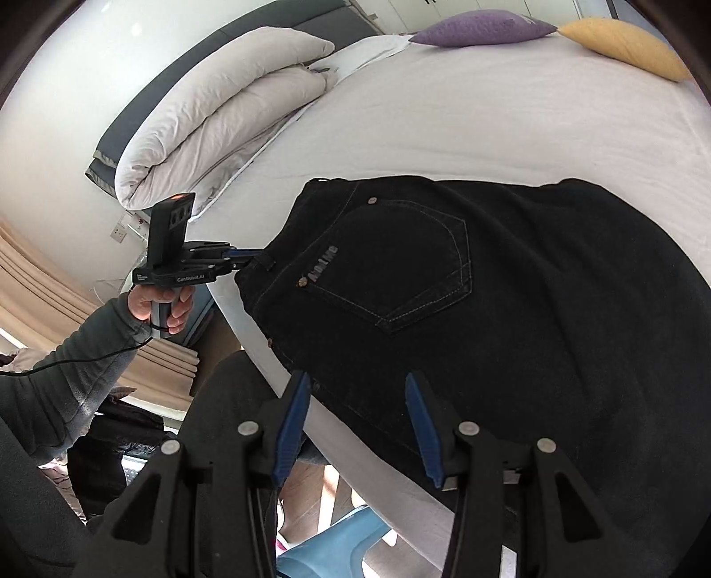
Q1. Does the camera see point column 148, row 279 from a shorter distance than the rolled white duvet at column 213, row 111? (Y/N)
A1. Y.

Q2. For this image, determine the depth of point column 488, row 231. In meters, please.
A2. 0.183 meters.

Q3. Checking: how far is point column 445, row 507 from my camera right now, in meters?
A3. 0.129 meters.

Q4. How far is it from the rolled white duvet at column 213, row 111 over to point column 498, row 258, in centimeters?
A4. 84.9 centimeters.

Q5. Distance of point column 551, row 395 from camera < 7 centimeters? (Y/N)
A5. N.

